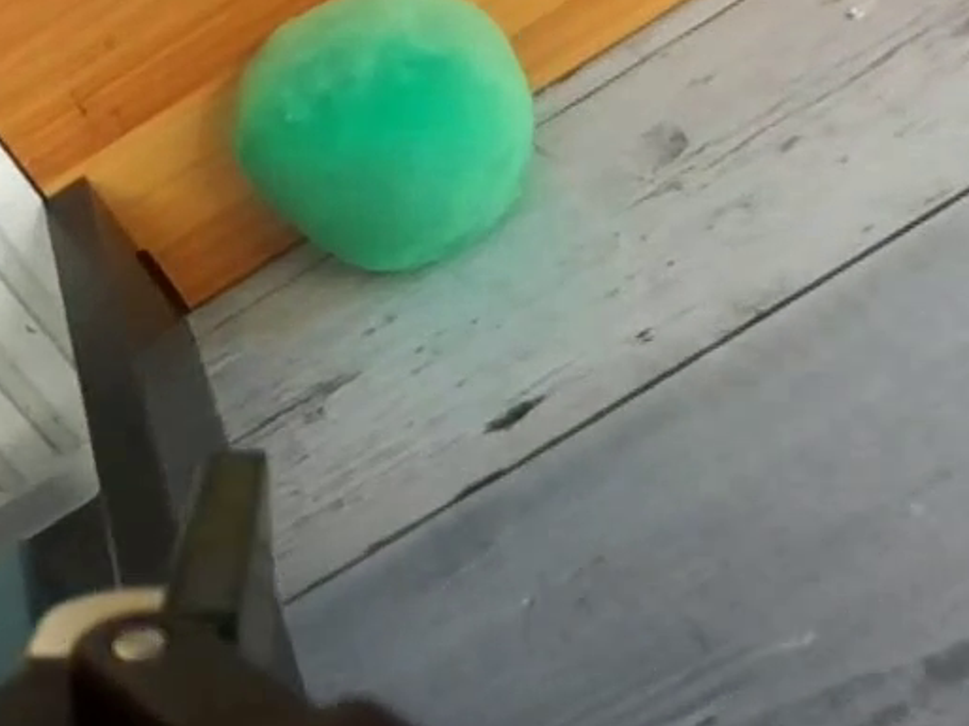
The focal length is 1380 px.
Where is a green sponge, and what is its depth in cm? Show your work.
Location: (381, 108)
Edge pixels: (323, 6), (453, 252)
Apparent span = √((453 - 323)² + (252 - 6)²) = 278 px
True span ≈ 6.6 cm
Distance from the camera = focal length · true span / apparent span = 1380 · 6.6 / 278 = 32.8 cm
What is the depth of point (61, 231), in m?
0.337
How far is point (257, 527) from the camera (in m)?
0.136
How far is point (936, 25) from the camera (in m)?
0.309
